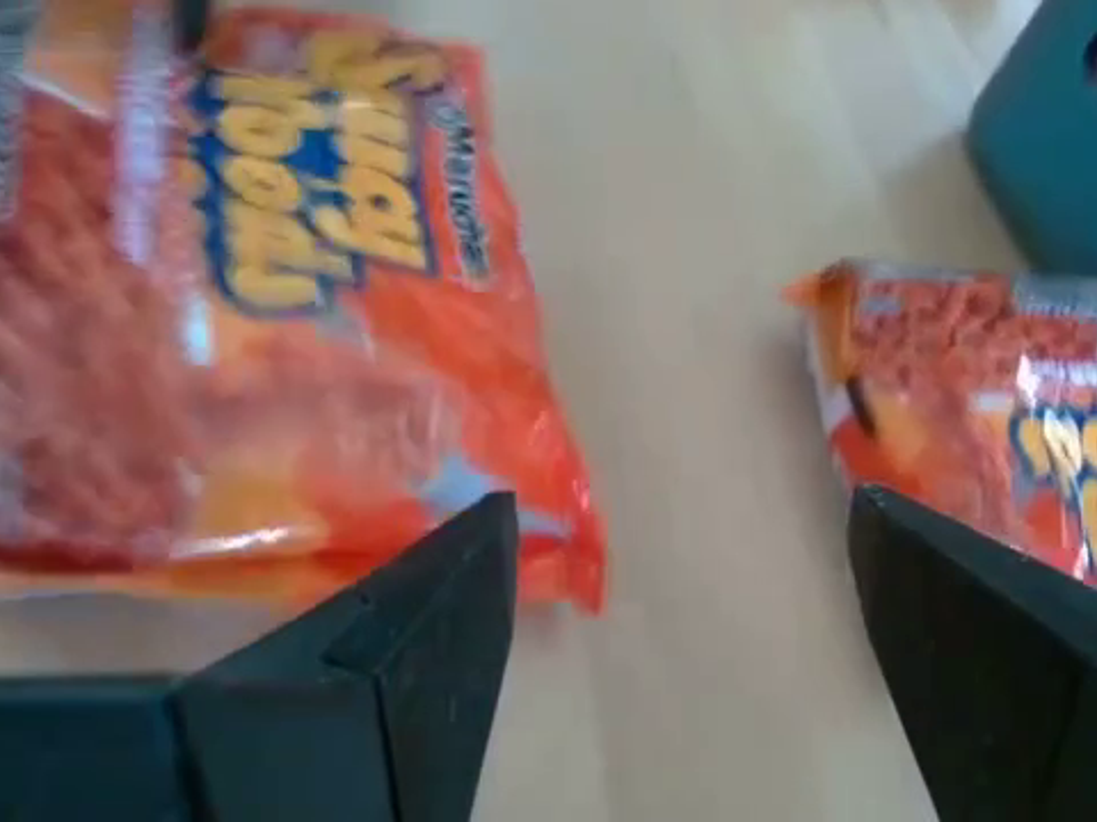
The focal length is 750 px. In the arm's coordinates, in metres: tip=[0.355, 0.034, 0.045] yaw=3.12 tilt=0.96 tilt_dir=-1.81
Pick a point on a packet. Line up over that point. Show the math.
Packet: pixel (222, 300)
Spot straight below the gripper: (577, 635)
Error right in the image ≈ -0.074 m
Error up in the image ≈ 0.039 m
Image right, in the arm's axes = (cos(yaw), sin(yaw)) = (cos(3.12), sin(3.12)) = (-1.000, 0.022)
Image up, in the arm's axes = (-sin(yaw), cos(yaw)) = (-0.022, -1.000)
Move = error right × image right + error up × image up = -0.074 × (-1.000, 0.022) + 0.039 × (-0.022, -1.000) = (0.073, -0.041) m
Target = tip + move = (0.355, 0.034) + (0.073, -0.041) = (0.428, -0.007) m
Length of the move = √(0.073² + (-0.041)²) = 0.084 m
Lined up before the move (within 0.02 m)? 0.084 ≥ 0.02, so no
